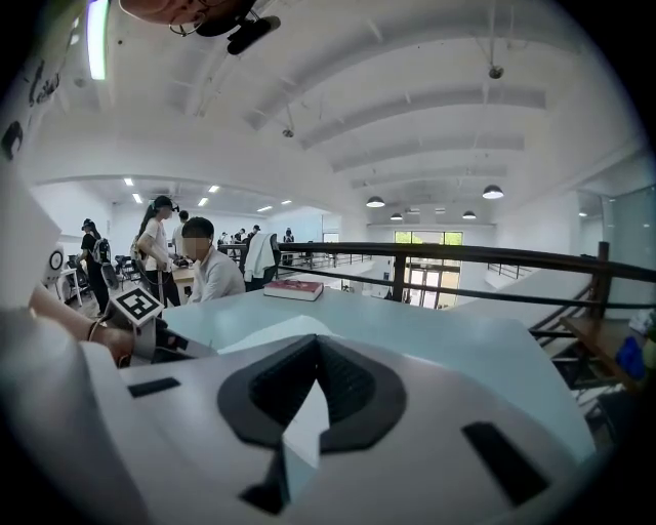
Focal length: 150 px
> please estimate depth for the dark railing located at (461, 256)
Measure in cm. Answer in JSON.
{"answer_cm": 60.9}
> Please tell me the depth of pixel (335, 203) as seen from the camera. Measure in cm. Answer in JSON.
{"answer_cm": 537.0}
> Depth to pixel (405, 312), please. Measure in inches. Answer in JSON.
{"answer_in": 22.3}
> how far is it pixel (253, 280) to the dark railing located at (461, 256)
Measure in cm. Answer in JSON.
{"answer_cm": 145.3}
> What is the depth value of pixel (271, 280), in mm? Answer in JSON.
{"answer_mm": 1235}
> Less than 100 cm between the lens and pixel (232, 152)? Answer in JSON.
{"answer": false}
